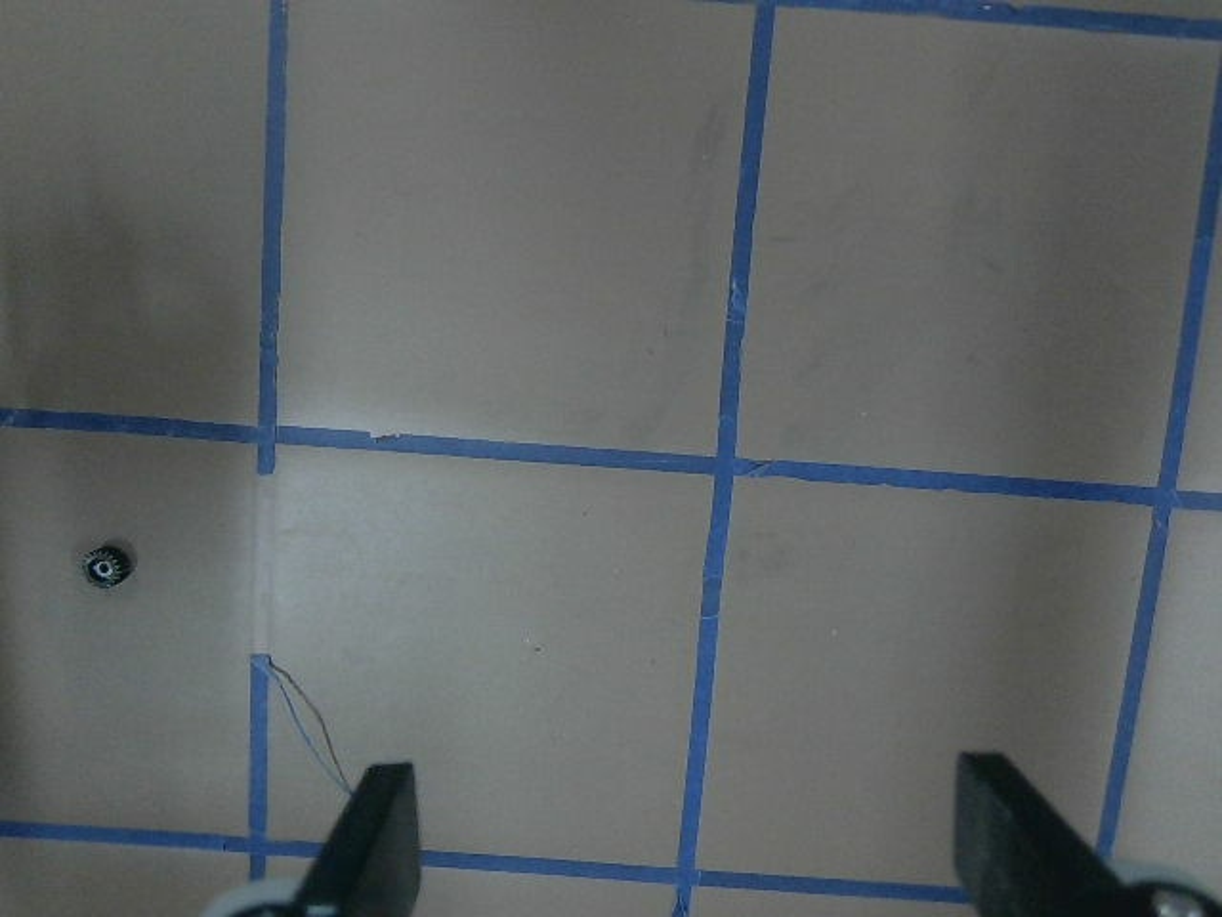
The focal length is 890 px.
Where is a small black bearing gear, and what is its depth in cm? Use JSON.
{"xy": [107, 564], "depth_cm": 47.9}
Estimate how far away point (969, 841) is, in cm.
14.0
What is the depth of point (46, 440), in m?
0.477
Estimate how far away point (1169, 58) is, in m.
0.445
